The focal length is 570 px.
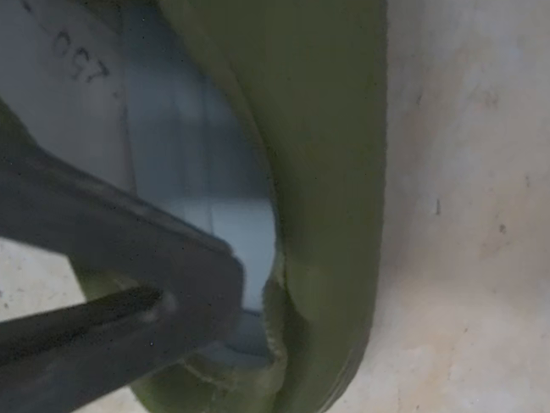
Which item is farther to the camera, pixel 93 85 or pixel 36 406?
pixel 93 85

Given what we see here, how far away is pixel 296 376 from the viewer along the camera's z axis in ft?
0.487

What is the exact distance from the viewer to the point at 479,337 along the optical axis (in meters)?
0.165

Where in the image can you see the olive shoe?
(291, 89)

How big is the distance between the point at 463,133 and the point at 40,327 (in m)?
0.122

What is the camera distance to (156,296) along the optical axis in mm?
113

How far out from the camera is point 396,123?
0.177m

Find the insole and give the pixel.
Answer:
(193, 149)

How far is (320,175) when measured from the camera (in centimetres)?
14.5

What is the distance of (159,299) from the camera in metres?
0.111

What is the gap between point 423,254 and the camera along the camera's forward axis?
0.172m

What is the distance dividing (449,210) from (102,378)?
110 millimetres

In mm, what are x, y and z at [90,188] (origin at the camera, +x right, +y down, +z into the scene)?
(-28, -2, 95)

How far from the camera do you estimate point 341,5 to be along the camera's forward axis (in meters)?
0.146

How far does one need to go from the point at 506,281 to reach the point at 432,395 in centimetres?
4.1

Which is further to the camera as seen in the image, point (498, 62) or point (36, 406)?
point (498, 62)

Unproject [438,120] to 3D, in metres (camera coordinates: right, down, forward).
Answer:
(0.051, -0.024, 0.171)

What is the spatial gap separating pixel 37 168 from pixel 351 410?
12.9 centimetres
